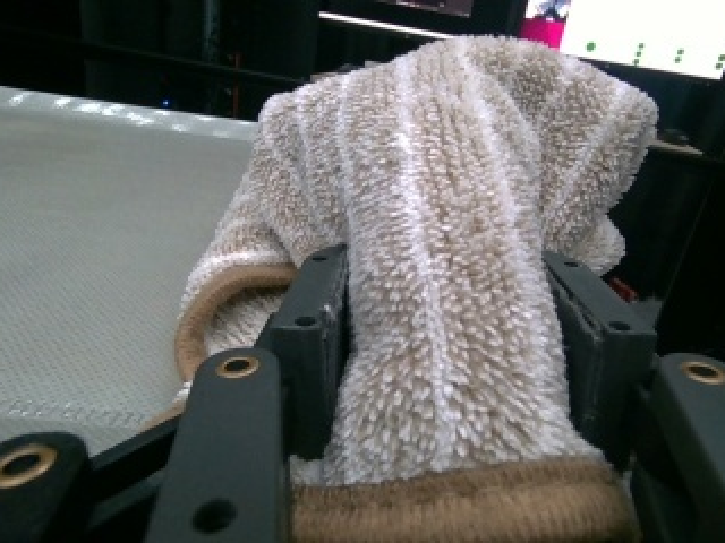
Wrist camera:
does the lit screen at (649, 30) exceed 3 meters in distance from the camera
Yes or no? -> No.
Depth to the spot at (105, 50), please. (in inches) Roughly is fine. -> 54
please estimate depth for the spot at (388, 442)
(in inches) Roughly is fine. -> 3
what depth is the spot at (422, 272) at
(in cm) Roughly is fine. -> 9
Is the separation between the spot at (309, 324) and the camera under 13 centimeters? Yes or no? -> Yes.
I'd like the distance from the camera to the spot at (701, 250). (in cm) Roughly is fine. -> 108
